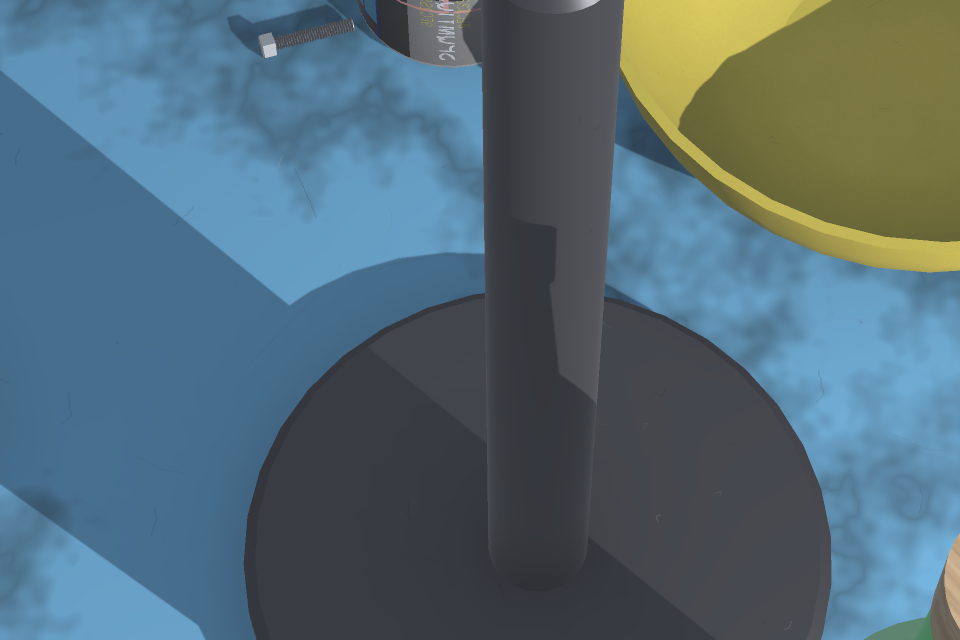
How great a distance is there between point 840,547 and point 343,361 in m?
0.132

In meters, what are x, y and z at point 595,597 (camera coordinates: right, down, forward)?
(0.028, 0.067, 0.692)

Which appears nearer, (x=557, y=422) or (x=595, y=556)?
(x=557, y=422)

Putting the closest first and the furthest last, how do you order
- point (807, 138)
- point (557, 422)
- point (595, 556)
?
point (557, 422) < point (595, 556) < point (807, 138)

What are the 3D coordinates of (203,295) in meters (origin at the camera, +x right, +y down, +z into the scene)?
(-0.071, -0.006, 0.745)

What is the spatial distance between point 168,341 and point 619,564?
5.22 inches

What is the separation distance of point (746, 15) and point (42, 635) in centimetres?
24.9

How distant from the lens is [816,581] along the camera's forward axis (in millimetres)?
693

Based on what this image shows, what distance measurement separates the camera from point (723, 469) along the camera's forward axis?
0.707 m

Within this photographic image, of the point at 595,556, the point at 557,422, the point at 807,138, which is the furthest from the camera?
the point at 807,138

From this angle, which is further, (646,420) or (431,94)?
(431,94)

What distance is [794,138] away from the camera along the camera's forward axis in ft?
2.491

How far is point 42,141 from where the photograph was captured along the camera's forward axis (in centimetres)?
76.6

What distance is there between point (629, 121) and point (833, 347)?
8.4cm

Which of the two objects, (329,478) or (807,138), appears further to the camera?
(807,138)

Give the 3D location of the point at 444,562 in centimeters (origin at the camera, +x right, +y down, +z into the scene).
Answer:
(-0.9, 5.9, 69.6)

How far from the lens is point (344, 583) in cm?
69.4

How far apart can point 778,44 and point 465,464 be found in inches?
5.99

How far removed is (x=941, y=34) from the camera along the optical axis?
0.774 m

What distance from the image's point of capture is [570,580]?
694 millimetres

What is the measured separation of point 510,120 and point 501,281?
6.3 centimetres

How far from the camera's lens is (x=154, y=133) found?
76.7cm

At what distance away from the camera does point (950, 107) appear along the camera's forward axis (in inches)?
30.07
